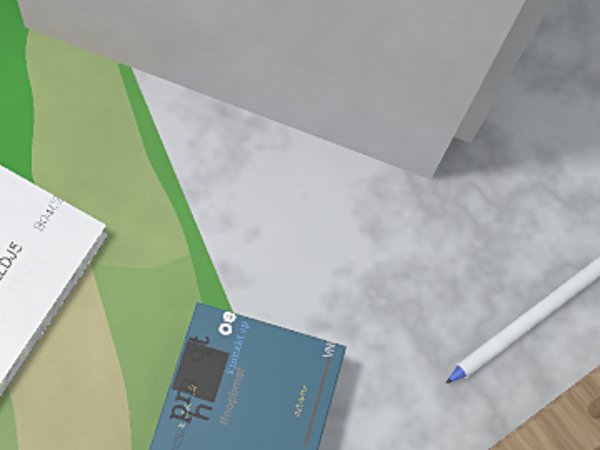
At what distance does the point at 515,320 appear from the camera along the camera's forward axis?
52.7cm

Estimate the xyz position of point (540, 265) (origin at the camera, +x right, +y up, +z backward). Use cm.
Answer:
(12.0, -2.1, -54.5)

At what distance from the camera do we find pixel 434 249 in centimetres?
54.3

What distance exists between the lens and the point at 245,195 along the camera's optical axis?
0.543 meters

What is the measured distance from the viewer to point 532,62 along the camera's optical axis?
587 millimetres

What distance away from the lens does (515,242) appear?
548mm

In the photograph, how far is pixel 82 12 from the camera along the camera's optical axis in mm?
530

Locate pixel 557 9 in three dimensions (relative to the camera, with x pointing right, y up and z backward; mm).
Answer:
(139, 117, -600)

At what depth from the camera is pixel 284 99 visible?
21.08 inches

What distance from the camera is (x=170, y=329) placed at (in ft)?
1.688

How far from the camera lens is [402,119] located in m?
0.512
